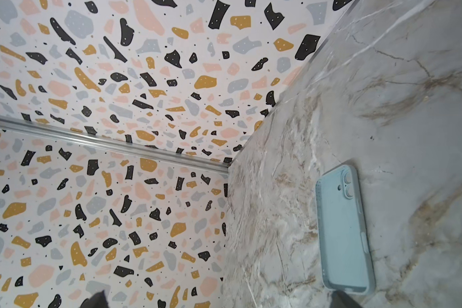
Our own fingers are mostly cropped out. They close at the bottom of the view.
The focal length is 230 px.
Query: Forward distance along the approach axis, fingertips to the pale mint-green soft phone case located at column 345, row 259? Measure in inches. Roughly is fine. Tell me briefly.
Result: Roughly 6 inches ahead of the tips.
Query: Which way to the pale mint-green soft phone case located at column 345, row 259 from the tool tip, left or right? Tell me briefly.
Result: right
